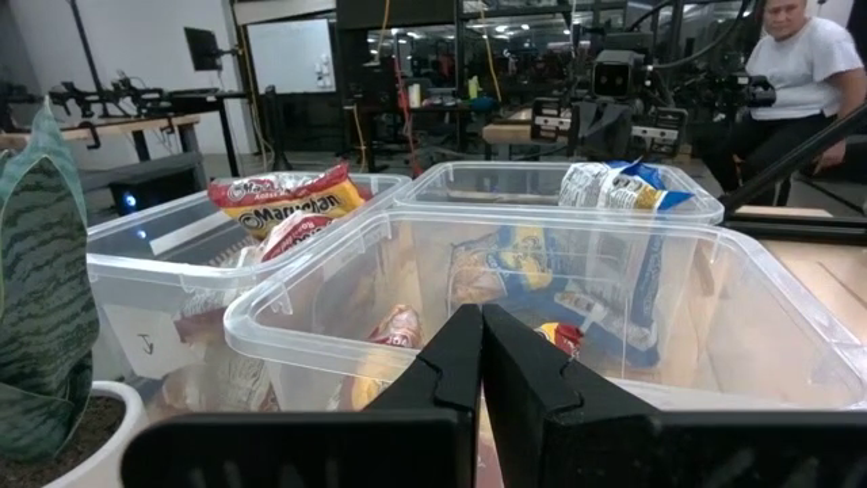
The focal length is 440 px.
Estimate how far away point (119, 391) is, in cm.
28.0
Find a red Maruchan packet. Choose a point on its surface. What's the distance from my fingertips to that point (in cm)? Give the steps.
Where the fingertips would meet: pixel (478, 323), depth ~ 11.0 cm
Red Maruchan packet: pixel (260, 198), depth ~ 38.0 cm
Forward = object depth - fingertip depth = 38.0 - 11.0 = 27.0 cm
Right of the fingertips ~ -16.4 cm
Down from the fingertips ~ -6.1 cm
Distance = sqrt(forward**2 + right**2 + down**2) = sqrt(27.0**2 + (-16.4)**2 + (-6.1)**2) = 32.2 cm
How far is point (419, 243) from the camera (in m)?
0.354
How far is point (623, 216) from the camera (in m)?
0.319
